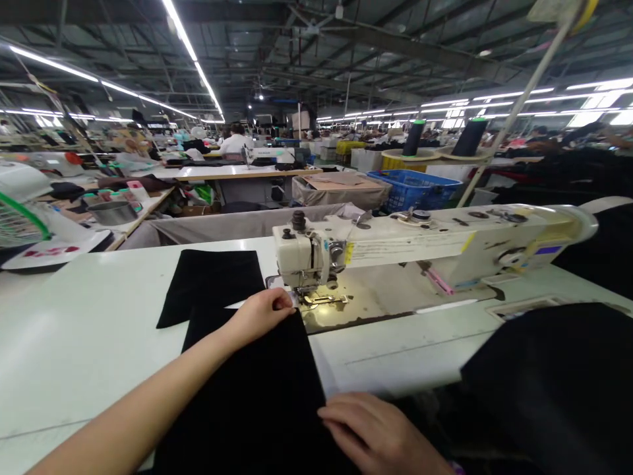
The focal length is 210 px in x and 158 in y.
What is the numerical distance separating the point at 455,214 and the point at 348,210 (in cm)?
75.1

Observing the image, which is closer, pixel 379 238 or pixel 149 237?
pixel 379 238

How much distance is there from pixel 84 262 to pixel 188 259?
34.7 cm

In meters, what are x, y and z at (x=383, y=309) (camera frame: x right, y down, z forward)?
(0.131, 0.187, 0.409)

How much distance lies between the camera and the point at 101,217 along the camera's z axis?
83.0cm

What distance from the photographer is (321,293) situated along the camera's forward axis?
43.7cm

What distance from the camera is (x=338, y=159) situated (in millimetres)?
6255

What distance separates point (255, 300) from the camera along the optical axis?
1.098 feet

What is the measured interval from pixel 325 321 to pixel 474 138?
0.70 meters

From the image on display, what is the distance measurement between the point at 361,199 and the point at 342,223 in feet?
3.92

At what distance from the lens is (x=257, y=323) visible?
0.995 ft

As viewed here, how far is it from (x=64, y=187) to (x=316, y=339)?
5.809ft

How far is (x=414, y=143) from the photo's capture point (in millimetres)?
548

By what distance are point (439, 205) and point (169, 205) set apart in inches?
85.06

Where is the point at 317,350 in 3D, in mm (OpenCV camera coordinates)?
(1, 236, 325)

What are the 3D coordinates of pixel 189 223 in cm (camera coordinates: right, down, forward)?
(-60.2, -8.6, 94.3)

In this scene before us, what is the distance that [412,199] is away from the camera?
5.121 feet

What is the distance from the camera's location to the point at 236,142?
246.8 centimetres

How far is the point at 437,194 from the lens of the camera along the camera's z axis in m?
1.56
